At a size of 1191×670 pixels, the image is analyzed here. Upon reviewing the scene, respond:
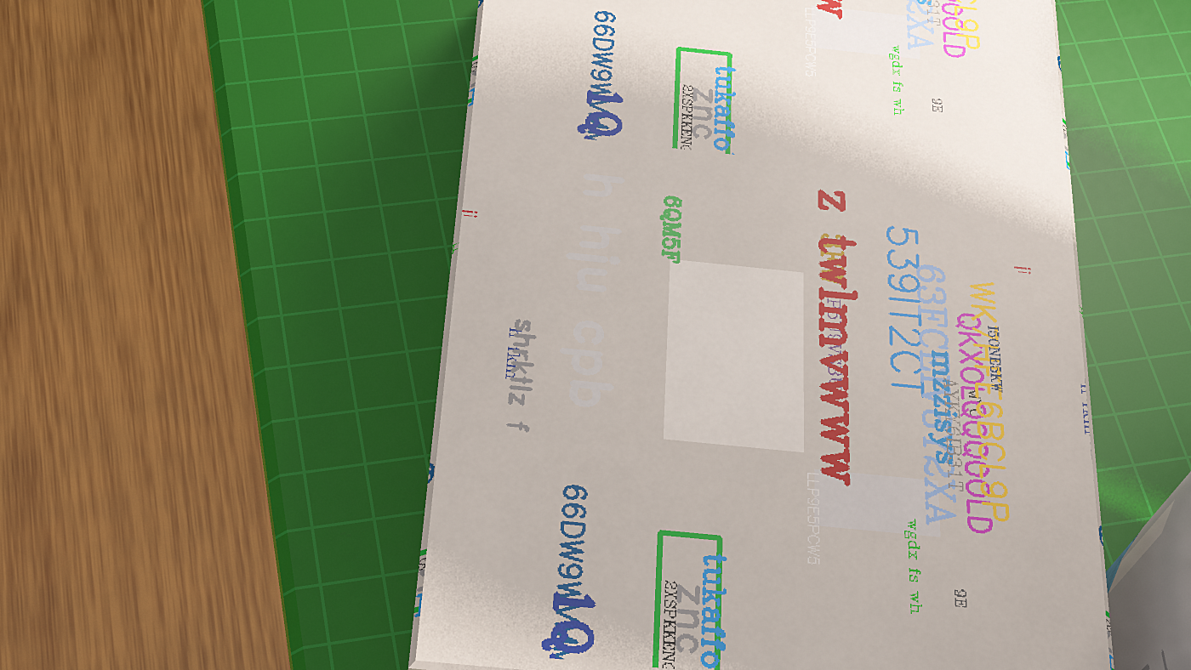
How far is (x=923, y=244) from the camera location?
0.913 feet

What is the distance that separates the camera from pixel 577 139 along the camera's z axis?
0.922 ft

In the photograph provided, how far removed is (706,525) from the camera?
0.252 metres

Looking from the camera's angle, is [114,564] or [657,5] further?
[114,564]

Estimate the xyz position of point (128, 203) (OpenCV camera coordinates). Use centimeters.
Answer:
(-34.7, -9.8, 143.3)

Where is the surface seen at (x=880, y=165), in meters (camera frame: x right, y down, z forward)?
(0.042, -0.025, 0.285)

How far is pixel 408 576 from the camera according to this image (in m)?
0.317

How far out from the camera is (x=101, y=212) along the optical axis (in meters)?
1.427

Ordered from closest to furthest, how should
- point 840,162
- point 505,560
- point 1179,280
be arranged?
point 505,560
point 840,162
point 1179,280

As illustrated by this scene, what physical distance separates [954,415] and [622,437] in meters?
0.046

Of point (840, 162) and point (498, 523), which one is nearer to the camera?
point (498, 523)

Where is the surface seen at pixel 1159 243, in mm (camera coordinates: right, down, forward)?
(107, -17, 367)

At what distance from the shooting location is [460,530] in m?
0.248

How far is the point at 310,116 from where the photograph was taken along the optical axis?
1.182 feet

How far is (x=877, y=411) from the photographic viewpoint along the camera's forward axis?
0.865ft

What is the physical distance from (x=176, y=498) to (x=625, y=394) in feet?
3.619

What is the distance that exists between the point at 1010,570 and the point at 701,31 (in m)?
0.095

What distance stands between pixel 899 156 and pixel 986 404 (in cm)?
4.2

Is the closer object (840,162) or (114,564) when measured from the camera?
(840,162)

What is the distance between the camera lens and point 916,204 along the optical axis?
0.924ft

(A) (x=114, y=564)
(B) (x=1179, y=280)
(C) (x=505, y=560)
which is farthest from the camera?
(A) (x=114, y=564)

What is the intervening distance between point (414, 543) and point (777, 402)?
0.083 metres

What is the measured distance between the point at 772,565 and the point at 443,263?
117 mm
